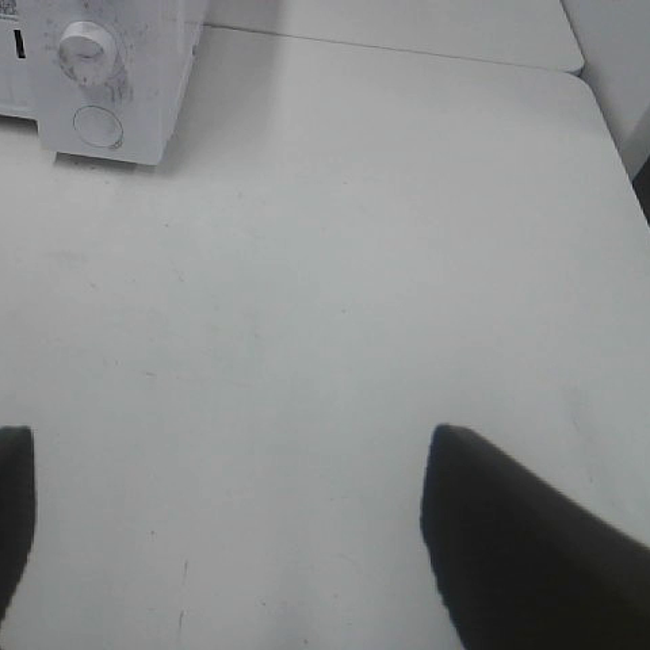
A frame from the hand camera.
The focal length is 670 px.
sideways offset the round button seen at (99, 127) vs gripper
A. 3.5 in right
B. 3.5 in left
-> B.
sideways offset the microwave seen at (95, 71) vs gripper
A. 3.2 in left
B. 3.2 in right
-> A.
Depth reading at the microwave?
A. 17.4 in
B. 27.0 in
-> A.
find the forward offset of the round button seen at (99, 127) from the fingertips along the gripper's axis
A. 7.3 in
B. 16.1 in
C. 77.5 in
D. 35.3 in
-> B.
